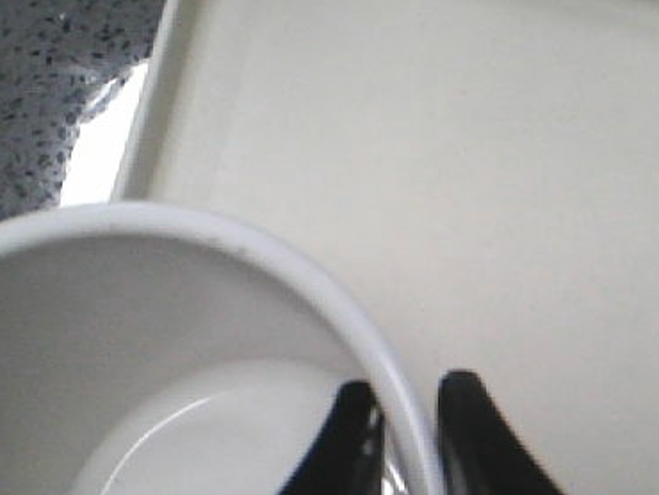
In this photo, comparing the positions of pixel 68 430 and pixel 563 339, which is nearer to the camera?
pixel 68 430

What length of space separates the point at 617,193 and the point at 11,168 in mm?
153

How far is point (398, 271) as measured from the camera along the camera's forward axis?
0.219 m

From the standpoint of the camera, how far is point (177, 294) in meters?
0.140

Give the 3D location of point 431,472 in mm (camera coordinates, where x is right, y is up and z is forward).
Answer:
(12, -25, 99)

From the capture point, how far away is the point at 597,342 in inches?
8.62

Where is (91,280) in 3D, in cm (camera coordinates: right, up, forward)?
(-3.5, -0.5, 13.3)

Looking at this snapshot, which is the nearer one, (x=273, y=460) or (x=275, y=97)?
(x=273, y=460)

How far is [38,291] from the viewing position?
0.430 feet

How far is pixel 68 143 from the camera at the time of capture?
8.75 inches

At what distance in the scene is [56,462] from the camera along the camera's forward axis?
0.156 metres

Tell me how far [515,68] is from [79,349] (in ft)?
0.459

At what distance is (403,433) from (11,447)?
0.076 meters

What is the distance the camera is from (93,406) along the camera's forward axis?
0.156 m

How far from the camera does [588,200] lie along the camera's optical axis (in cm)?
22.6

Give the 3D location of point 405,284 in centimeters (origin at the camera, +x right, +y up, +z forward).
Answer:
(1.9, -0.9, 21.9)

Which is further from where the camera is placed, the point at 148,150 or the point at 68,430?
the point at 148,150

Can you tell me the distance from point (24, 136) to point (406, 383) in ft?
0.484

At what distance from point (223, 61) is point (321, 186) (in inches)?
1.62

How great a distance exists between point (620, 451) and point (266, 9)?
0.144m

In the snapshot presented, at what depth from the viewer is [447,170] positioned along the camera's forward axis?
8.86 inches
